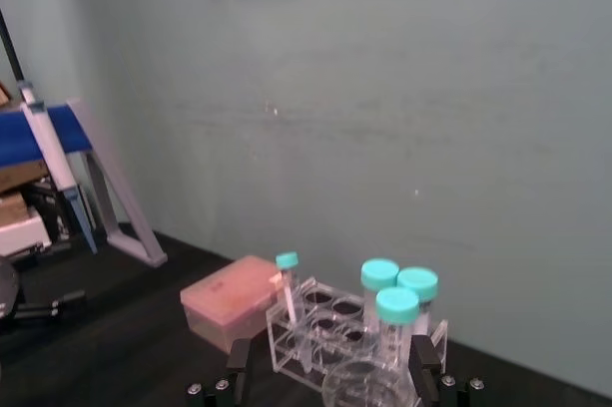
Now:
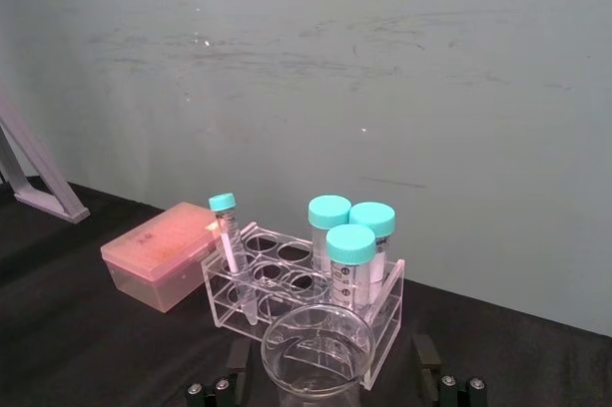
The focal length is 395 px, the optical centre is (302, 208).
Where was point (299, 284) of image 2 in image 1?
[350, 337]
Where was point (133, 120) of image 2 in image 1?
[206, 174]
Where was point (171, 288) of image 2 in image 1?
[237, 332]
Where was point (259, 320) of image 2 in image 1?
[312, 368]
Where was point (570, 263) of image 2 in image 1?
out of view
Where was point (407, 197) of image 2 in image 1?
[459, 257]
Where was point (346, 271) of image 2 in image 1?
[393, 329]
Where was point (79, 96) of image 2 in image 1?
[161, 152]
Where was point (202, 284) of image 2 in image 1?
[263, 331]
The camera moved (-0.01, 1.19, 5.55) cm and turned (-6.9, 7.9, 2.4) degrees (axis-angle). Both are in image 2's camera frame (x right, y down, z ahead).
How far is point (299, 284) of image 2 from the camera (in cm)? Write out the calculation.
In image 1: (350, 337)
Lens distortion: small
With the camera's turn undone = (350, 337) rotated by (6.9, -7.9, -2.4) degrees = (299, 284)
Parallax in x = 299 - 299 = 0 px, too small to triangulate
Estimated depth ≈ 40.0 cm
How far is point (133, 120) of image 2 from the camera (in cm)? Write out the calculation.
In image 1: (206, 174)
Lens distortion: small
With the camera's turn undone = (206, 174) rotated by (6.9, -7.9, -2.4) degrees = (141, 128)
Parallax in x = 141 - 133 = 8 px, too small to triangulate
Estimated depth ≈ 98.0 cm
